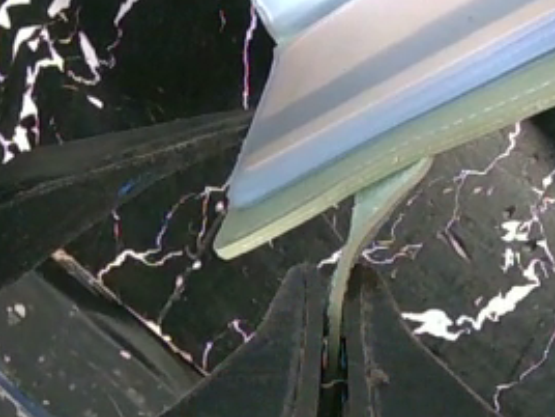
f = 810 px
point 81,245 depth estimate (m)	0.309
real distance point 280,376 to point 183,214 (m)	0.191
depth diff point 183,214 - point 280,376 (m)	0.188
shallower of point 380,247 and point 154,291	point 380,247
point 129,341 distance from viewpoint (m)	0.319
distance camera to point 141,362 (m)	0.320
